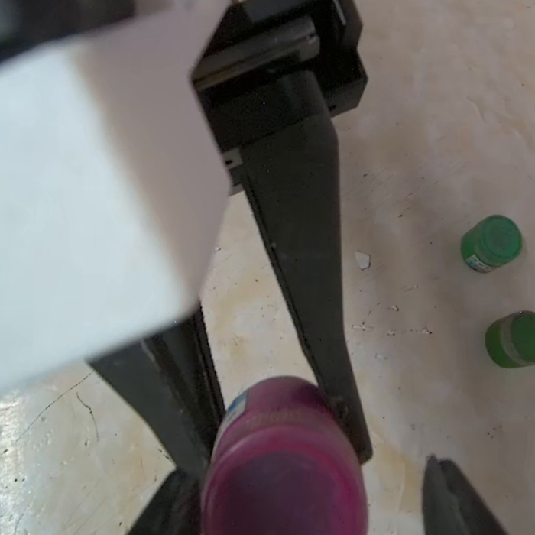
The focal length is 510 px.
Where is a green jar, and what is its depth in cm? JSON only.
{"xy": [492, 241], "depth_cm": 37.1}
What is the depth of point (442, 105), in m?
0.450
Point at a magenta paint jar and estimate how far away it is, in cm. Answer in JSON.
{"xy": [283, 521], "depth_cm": 9.9}
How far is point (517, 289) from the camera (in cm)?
39.8
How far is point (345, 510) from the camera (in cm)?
9.9
